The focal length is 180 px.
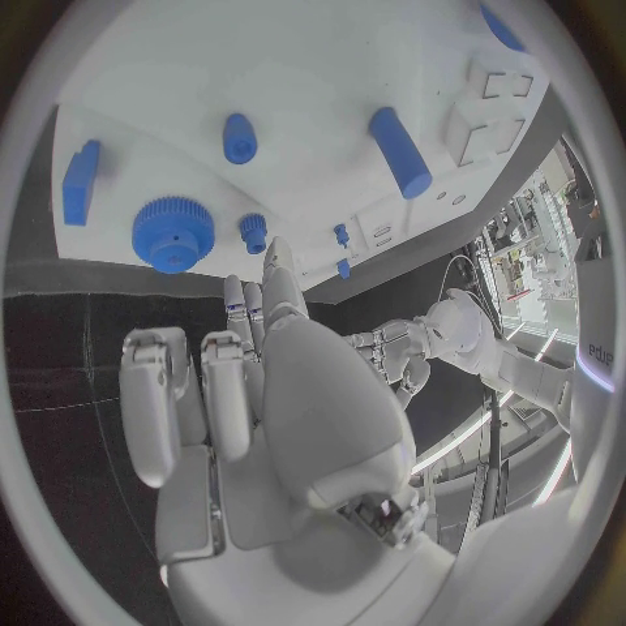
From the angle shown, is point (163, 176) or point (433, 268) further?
point (433, 268)

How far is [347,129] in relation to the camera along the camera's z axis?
0.251ft

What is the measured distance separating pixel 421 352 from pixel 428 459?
2.577m

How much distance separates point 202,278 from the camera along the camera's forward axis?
0.203 metres

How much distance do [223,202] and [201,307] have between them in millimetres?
665

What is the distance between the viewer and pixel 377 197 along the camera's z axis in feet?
0.496

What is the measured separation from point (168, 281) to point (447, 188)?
35.9 cm

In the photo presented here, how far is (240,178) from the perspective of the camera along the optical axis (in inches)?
3.81

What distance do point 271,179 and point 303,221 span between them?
6.1 centimetres

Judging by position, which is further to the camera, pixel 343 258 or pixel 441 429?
pixel 441 429

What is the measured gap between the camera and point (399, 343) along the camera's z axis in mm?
291

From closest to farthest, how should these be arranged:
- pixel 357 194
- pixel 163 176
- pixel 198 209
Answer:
pixel 163 176, pixel 198 209, pixel 357 194

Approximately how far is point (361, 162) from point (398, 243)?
0.803ft

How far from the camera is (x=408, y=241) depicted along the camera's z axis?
0.325m

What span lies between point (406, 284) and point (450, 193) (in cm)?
83.7

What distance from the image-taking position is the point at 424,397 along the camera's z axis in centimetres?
93.5

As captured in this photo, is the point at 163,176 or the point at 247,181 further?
the point at 247,181

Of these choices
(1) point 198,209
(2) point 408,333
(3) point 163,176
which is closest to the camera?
(3) point 163,176

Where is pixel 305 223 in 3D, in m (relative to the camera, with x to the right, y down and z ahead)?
(0.001, -0.072, 0.168)

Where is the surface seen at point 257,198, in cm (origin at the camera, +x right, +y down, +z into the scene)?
(-3.6, -6.8, 11.9)

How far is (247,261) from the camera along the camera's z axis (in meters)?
0.204

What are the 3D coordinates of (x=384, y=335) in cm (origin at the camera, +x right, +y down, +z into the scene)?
(14.4, 3.3, 30.3)

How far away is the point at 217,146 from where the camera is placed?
0.232 feet
